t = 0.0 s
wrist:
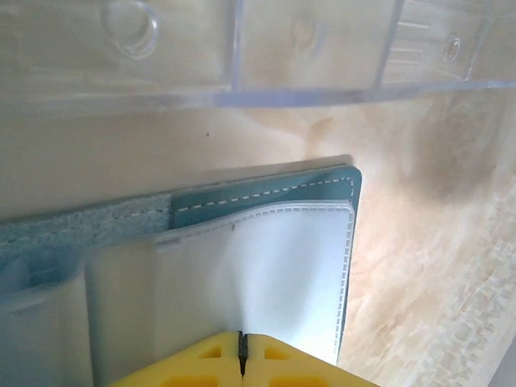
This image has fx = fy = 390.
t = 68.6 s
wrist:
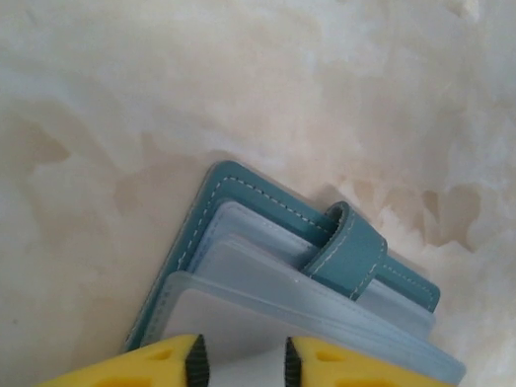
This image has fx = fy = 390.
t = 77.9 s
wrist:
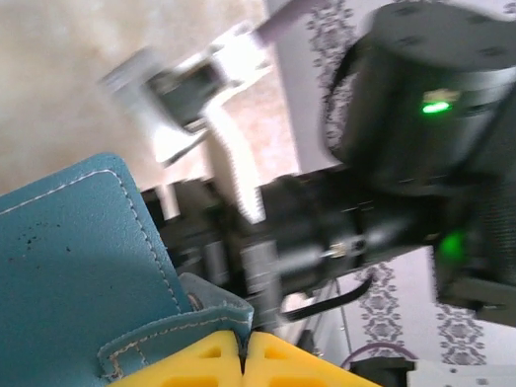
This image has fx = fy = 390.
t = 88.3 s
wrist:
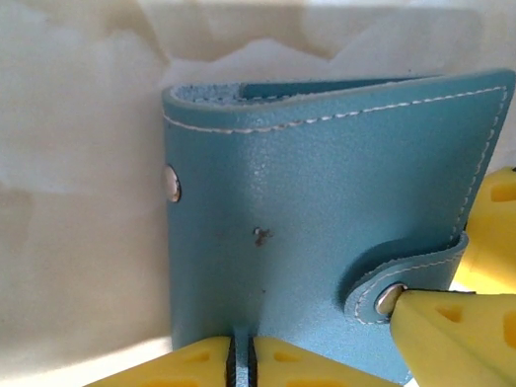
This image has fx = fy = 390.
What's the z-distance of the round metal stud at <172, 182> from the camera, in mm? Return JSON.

{"value_mm": 72}

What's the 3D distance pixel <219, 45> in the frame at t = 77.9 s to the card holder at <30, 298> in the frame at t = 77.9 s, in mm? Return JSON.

{"value_mm": 99}

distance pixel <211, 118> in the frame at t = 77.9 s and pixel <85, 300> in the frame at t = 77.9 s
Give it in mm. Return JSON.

{"value_mm": 78}

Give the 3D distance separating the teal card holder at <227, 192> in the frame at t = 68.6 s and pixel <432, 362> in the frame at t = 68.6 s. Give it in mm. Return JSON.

{"value_mm": 119}

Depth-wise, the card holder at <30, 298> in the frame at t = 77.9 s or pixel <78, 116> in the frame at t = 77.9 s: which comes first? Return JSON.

{"value": "card holder at <30, 298> in the frame at t = 77.9 s"}

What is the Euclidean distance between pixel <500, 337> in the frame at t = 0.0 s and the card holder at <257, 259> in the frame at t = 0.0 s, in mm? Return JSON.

{"value_mm": 451}

